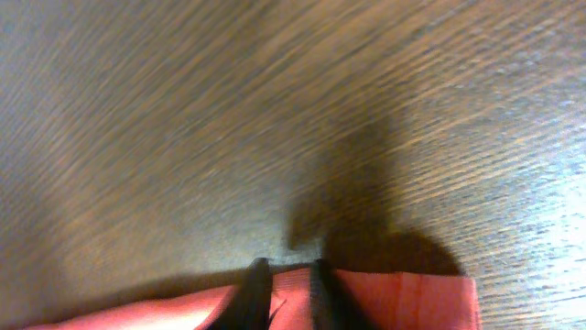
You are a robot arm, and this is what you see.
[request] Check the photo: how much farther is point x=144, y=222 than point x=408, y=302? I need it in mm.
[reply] 37 millimetres
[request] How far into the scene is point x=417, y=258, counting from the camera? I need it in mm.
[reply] 84 millimetres
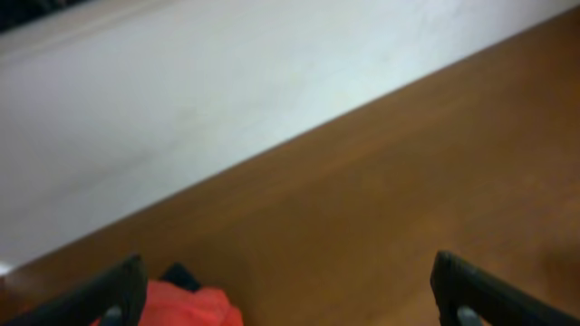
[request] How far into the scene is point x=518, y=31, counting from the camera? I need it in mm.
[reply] 778 millimetres
